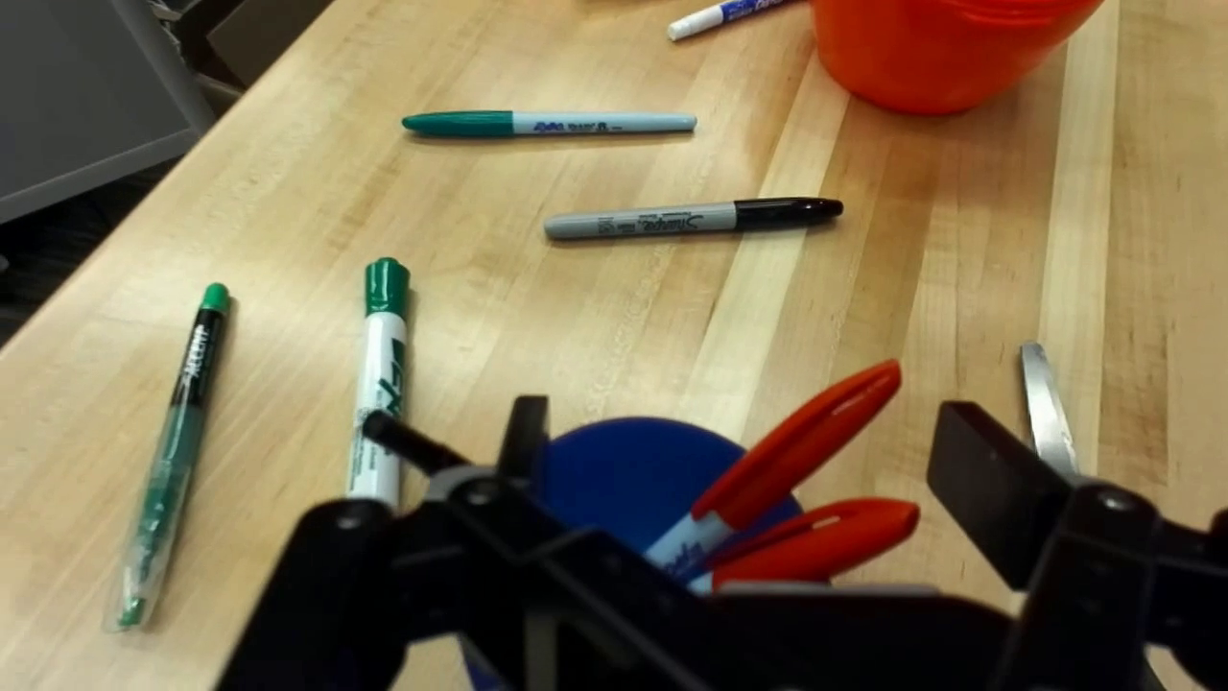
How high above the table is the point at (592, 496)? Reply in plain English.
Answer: Its height is 8.7 cm.
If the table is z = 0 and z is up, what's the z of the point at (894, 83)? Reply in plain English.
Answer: It's 2.5 cm up.
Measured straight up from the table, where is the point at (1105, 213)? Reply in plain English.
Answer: It's 0.0 cm up.
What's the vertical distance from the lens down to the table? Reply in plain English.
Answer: The camera is at 25.8 cm.
